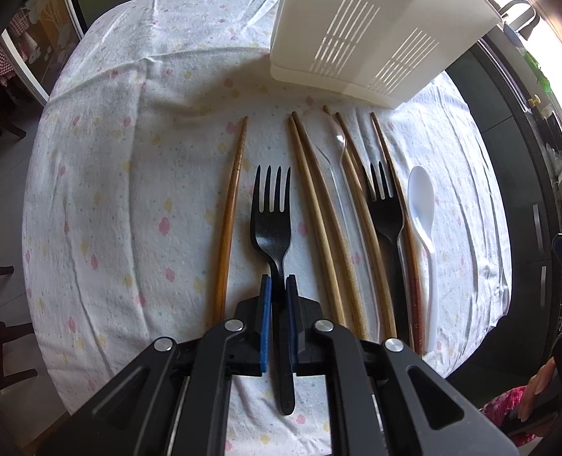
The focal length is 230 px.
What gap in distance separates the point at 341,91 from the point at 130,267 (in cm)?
21.2

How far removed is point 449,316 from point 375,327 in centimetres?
10.0

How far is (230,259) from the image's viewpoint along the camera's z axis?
0.131 meters

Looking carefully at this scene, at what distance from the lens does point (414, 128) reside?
0.609 feet

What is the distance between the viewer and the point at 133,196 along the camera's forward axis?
12.2cm

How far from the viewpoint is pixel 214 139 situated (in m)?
0.140

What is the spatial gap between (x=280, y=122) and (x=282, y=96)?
0.027 m

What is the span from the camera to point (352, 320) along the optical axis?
14.2 cm

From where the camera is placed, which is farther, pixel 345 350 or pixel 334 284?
pixel 334 284

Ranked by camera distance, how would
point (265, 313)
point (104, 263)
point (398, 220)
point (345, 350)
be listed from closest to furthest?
point (345, 350), point (265, 313), point (104, 263), point (398, 220)

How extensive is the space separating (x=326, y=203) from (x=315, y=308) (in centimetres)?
7.7

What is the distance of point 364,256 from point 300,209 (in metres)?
0.057

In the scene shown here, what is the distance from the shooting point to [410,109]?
0.629ft

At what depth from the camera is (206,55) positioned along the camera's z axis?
0.150 meters

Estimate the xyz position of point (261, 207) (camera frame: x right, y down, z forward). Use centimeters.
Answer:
(-1.2, -1.3, 13.9)

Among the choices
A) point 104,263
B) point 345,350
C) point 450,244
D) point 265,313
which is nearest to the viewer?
point 345,350

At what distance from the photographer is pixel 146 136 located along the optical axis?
0.425 feet

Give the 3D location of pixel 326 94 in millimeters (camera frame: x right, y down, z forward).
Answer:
(40, -114, 166)

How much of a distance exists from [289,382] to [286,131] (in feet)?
0.563

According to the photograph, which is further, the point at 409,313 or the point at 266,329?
the point at 409,313

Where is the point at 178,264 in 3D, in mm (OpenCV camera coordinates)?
(-61, 22, 123)

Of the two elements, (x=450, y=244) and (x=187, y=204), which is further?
(x=450, y=244)

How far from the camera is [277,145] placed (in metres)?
0.148
